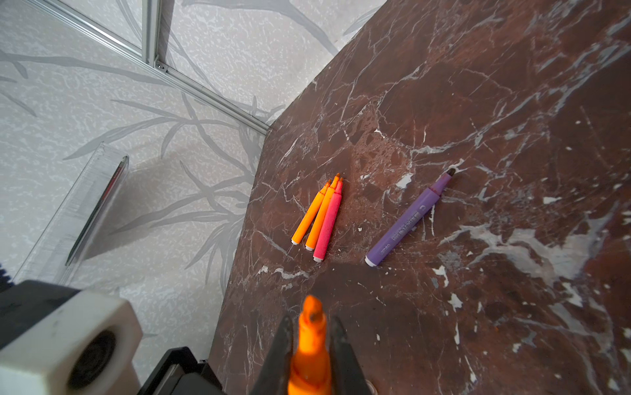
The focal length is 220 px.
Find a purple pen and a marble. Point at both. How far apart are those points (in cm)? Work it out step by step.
Purple pen: at (426, 200), depth ~ 21.6 cm
Marble: at (485, 88), depth ~ 21.6 cm
Offset in the image plane ~ 11.8 cm
Depth offset = 21.6 - 21.6 = 0.0 cm
Distance = sqrt(offset in the image plane**2 + depth offset**2) = sqrt(11.8**2 + 0.0**2) = 11.8 cm
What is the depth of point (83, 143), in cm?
56.3
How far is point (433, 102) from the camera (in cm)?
25.9
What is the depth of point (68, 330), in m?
0.078
